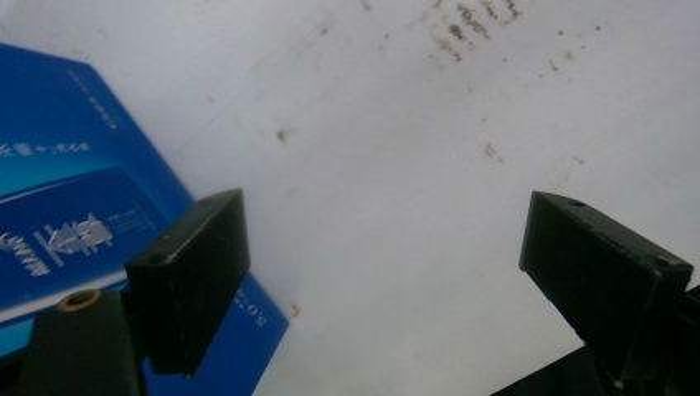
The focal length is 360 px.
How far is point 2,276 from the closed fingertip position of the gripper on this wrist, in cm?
14.6

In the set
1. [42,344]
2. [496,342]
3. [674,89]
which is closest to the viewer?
[42,344]

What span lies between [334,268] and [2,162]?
19.5 centimetres

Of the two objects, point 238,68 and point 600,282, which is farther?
point 238,68

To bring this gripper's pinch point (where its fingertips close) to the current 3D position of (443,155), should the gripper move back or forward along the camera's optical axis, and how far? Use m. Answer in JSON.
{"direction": "forward", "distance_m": 0.134}

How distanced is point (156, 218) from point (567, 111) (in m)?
0.272

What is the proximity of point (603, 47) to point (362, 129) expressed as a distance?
0.160 m

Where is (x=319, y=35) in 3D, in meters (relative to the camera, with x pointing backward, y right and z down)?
(-0.240, -0.021, -0.110)

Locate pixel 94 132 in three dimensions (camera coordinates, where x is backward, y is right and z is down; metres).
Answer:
(-0.220, -0.158, -0.041)

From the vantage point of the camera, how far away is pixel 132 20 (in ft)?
0.824

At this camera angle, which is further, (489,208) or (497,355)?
(497,355)

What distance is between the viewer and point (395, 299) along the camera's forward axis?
10.71 inches

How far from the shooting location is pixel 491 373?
277 millimetres

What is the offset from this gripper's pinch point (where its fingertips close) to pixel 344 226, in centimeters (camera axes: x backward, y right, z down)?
(-15.1, -1.4, 1.3)

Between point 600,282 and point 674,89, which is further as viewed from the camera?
point 674,89

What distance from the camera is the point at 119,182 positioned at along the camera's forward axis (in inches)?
8.44

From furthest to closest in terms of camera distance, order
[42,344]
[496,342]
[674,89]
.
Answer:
[496,342] > [674,89] > [42,344]

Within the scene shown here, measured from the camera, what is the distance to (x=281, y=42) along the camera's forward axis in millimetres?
243

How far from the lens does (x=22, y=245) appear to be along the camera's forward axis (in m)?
0.147

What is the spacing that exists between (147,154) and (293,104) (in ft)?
0.359

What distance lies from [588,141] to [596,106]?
2.2cm

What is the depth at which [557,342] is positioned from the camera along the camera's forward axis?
0.266 metres

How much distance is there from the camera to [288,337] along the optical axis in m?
0.288

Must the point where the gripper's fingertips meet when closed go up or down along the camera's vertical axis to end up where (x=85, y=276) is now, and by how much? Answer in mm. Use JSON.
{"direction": "down", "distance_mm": 28}

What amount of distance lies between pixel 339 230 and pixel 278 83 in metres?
0.113

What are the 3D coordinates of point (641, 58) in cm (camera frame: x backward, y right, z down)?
(-22.2, 18.2, -8.7)

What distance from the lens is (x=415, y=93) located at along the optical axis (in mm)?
241
